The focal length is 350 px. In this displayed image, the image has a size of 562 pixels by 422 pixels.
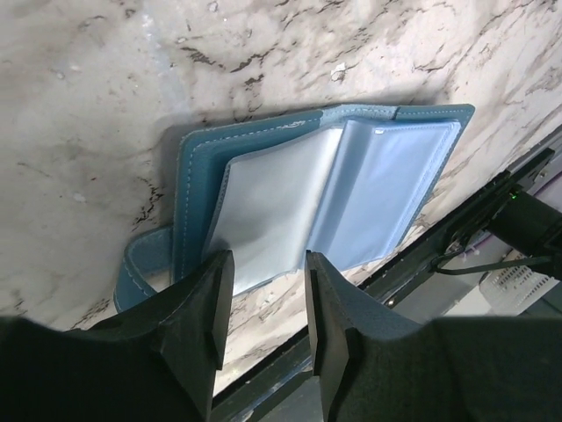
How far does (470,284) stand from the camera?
817 millimetres

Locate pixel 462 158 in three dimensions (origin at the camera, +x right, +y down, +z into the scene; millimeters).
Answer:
(141, -45, 270)

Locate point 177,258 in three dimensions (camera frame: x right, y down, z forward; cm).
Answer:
(-4.1, 1.7, 13.2)

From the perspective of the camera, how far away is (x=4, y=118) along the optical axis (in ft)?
0.253

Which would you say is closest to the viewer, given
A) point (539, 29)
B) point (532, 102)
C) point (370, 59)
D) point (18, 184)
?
point (18, 184)

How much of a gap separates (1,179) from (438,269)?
17.15 inches

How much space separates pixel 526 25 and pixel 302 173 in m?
0.171

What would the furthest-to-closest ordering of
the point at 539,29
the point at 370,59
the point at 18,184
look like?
1. the point at 539,29
2. the point at 370,59
3. the point at 18,184

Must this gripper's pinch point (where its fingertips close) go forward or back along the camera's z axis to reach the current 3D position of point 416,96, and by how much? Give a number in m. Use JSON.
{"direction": "forward", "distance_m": 0.025}

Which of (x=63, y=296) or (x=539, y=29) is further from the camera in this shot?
(x=539, y=29)

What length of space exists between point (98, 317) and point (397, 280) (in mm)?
315

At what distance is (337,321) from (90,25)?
0.086m

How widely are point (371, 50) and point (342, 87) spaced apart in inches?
0.71

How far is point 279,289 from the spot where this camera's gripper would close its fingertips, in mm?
74

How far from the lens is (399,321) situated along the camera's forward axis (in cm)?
7.4

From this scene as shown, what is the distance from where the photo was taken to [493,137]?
282mm

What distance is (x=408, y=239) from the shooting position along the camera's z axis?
0.313m

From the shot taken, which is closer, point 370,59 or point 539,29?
point 370,59

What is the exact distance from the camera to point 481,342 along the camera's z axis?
3.2 cm

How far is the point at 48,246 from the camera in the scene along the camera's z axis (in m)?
0.103

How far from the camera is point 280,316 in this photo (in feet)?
0.805

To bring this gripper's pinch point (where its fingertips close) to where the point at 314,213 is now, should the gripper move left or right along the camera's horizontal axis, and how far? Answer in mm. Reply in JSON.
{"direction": "right", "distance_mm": 22}

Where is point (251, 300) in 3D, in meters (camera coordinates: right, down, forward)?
(-0.019, 0.050, 0.204)

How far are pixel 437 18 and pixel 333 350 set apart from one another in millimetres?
146

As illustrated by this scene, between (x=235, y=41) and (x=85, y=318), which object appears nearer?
(x=235, y=41)

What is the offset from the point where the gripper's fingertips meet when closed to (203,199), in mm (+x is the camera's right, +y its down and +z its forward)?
(-21, -24, -29)

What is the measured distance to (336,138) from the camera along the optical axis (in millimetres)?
144
